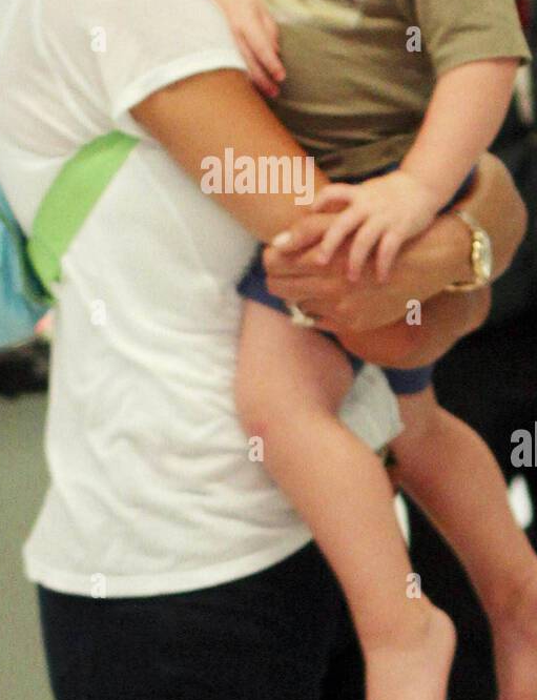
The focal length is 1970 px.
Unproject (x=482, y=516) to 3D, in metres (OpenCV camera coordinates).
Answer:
(0.22, 0.17, 2.01)

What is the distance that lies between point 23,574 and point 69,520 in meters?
1.72

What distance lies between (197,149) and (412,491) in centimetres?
56

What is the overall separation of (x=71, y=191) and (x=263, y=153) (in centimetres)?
18

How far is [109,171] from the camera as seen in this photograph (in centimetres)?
168

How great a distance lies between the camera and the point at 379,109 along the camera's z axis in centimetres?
176

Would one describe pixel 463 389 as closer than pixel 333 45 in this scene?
No

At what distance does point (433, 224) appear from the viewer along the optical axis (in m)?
1.72

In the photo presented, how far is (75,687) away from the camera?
1788 mm

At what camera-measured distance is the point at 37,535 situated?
5.93 ft

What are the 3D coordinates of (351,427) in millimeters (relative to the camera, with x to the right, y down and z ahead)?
(76, 70, 1817)

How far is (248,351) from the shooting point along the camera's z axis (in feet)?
5.55

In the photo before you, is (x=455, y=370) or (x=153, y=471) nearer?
(x=153, y=471)

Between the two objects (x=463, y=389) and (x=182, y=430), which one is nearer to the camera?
(x=182, y=430)

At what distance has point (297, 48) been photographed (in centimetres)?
176

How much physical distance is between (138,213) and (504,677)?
2.32 ft

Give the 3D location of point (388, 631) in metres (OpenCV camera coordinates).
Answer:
(0.11, 0.25, 1.77)

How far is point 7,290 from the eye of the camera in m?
1.78

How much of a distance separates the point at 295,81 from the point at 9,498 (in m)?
1.79

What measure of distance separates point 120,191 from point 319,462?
0.29 metres

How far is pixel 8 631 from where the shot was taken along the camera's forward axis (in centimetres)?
348
